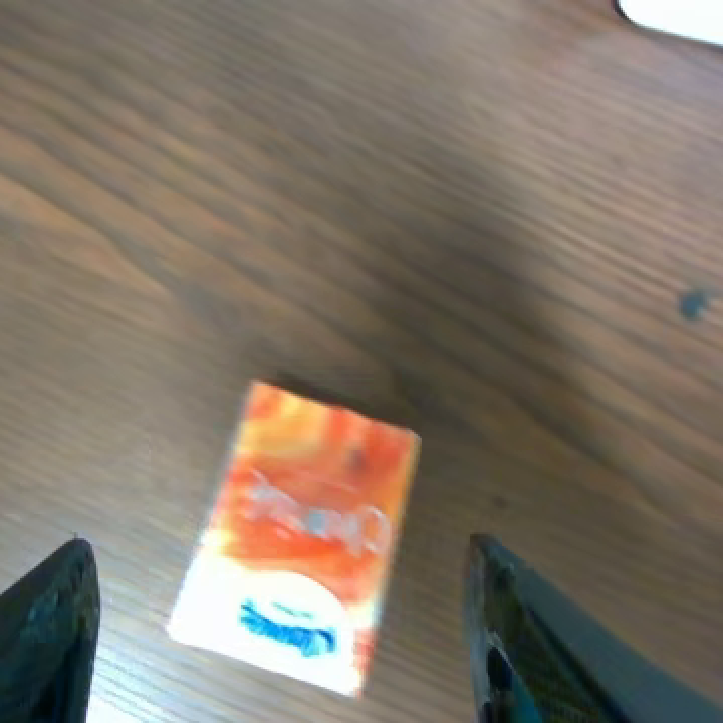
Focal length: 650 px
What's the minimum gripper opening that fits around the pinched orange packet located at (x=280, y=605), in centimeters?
5.0 centimeters
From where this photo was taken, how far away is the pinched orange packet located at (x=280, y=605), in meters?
0.173 meters
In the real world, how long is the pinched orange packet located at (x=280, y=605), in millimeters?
72 millimeters
